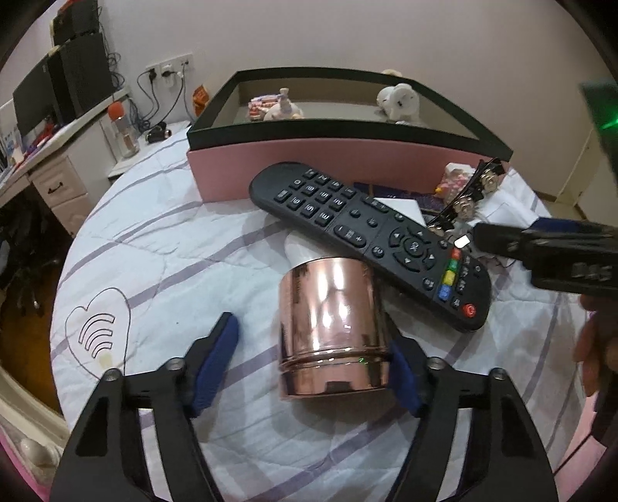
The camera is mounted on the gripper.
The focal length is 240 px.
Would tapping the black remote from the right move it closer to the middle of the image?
yes

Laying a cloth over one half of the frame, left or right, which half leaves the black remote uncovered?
left

